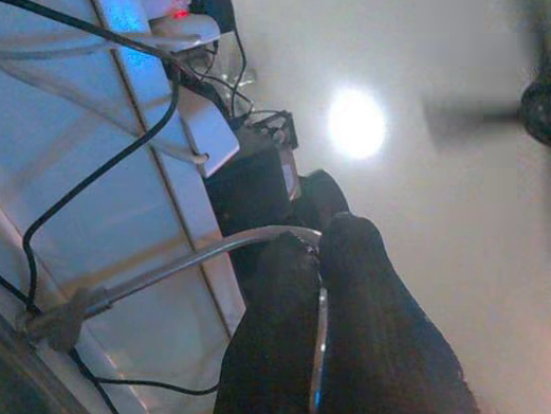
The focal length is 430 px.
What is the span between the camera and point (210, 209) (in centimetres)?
46.5

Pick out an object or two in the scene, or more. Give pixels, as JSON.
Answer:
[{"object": "bright lamp", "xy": [355, 122]}]

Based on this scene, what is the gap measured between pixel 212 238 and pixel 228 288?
85 millimetres

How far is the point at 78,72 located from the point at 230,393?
36.1cm

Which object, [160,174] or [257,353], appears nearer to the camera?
[257,353]

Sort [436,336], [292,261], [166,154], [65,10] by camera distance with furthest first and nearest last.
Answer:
[166,154] → [65,10] → [292,261] → [436,336]

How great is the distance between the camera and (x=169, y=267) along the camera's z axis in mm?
420

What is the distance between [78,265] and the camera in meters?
0.44

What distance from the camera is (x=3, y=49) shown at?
325mm

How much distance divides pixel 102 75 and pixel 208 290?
0.28 meters

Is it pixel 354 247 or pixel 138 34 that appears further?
pixel 138 34

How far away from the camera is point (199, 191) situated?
444 millimetres

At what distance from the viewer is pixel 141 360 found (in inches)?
21.27

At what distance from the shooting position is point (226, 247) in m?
0.43

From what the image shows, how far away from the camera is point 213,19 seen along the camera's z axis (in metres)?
0.39

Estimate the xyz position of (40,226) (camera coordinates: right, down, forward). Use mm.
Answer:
(-217, 18, 399)

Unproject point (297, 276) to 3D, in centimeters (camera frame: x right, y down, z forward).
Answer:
(0.4, 1.3, 8.0)

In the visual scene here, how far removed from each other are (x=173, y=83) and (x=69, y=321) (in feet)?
0.76
